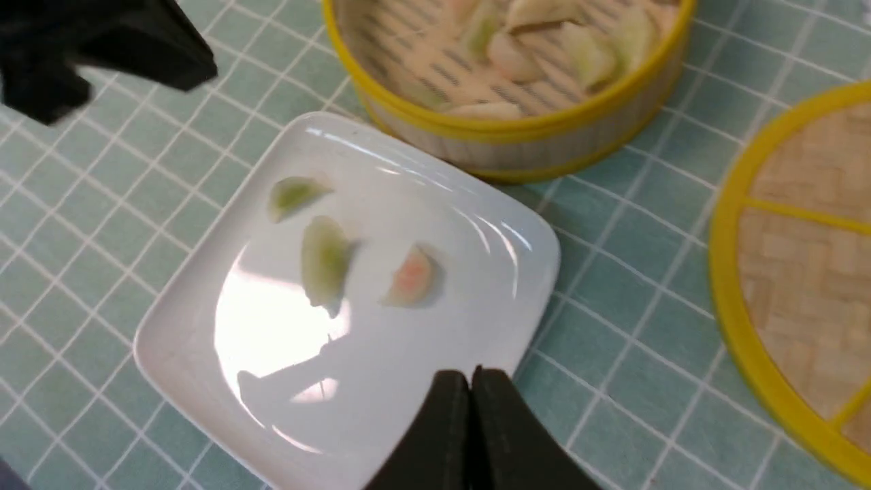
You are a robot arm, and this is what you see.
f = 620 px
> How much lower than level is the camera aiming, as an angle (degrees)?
66
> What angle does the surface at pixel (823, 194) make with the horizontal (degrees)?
11
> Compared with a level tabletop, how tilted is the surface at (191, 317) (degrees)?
16
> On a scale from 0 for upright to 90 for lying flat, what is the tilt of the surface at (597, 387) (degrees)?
90
